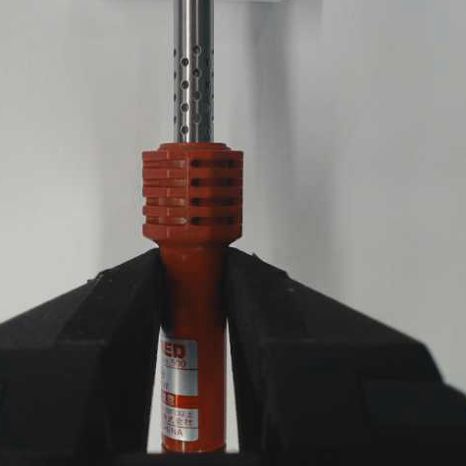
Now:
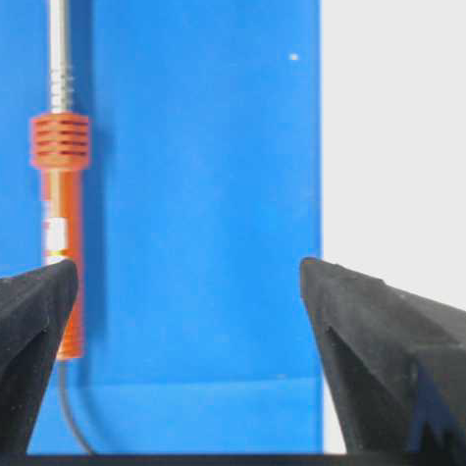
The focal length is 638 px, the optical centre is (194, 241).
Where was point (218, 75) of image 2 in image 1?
out of view
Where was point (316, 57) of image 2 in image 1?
out of view
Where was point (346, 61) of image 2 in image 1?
out of view
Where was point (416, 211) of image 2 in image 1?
out of view
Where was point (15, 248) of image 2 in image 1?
out of view
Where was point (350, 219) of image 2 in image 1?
out of view
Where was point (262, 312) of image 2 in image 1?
out of view
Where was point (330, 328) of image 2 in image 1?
on the gripper
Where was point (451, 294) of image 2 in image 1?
out of view
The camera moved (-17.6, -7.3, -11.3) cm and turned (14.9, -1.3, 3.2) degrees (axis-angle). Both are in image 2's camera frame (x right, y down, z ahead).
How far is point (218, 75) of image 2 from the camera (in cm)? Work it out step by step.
In image 1: out of view, so can't triangulate
Depth ≈ 30.2 cm
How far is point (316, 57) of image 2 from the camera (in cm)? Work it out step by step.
In image 1: out of view, so can't triangulate
Depth ≈ 30.7 cm
